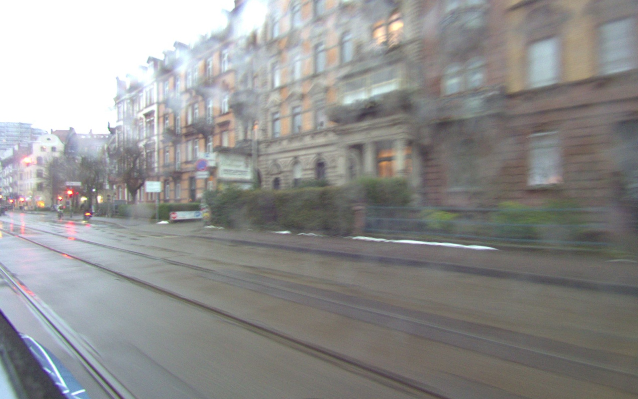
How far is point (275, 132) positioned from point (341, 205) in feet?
47.0

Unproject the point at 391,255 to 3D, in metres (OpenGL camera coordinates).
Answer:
(2.16, -1.56, -9.29)

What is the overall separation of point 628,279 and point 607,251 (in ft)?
6.80

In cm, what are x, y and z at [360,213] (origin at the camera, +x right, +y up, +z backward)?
(174, -56, -1248)

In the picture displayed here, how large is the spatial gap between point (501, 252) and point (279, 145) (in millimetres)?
17990

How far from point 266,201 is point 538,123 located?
12.4 metres

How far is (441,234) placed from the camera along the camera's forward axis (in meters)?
11.4

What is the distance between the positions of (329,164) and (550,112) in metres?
11.7

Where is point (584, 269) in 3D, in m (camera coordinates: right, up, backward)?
(5.67, -1.46, -6.96)

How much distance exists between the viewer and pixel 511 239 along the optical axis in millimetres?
10245

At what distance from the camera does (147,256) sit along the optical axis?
982 centimetres

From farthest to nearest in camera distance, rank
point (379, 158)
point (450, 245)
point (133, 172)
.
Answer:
point (133, 172)
point (379, 158)
point (450, 245)

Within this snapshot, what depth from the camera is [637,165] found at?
12.0 metres

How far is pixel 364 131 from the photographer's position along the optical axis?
1713 centimetres

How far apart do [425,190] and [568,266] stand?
9819mm

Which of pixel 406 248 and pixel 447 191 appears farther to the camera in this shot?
pixel 447 191

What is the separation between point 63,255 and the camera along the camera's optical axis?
10253 mm

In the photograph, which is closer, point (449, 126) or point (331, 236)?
point (331, 236)

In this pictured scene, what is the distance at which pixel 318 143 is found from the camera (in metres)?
21.9

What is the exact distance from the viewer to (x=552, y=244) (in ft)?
30.1

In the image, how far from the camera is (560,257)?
832cm

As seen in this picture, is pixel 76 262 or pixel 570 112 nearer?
pixel 76 262

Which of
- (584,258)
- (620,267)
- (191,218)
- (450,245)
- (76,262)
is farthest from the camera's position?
(191,218)
